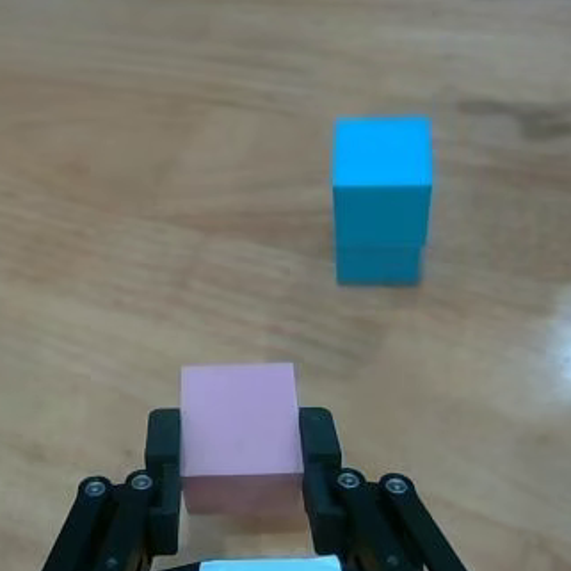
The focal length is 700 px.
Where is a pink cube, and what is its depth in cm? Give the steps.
Pixel: (242, 456)
Edge pixels: (241, 365), (241, 513)
Span in pixels = 513 - 365 = 148 px
Physical span ≈ 3.8 cm
Depth = focal length · physical span / span in pixels = 700 · 3.8 / 148 = 18.0 cm
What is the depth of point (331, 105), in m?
0.33
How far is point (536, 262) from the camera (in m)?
0.25
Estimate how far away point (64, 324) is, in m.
0.28
